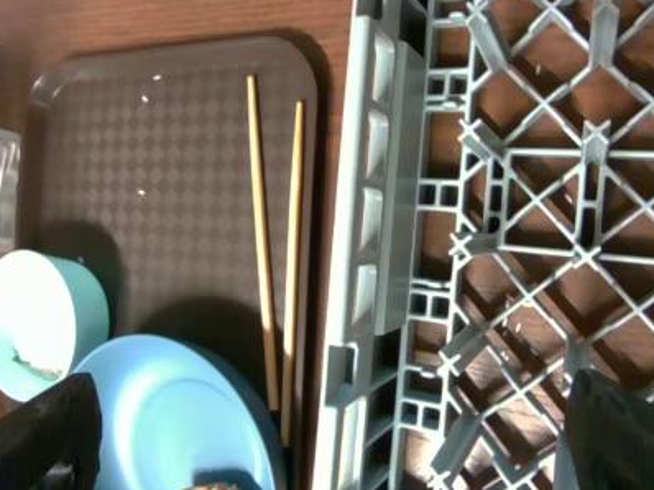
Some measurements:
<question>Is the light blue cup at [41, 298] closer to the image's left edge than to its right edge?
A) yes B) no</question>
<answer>A)</answer>
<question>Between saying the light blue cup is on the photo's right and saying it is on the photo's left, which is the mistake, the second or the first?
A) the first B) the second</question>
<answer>A)</answer>
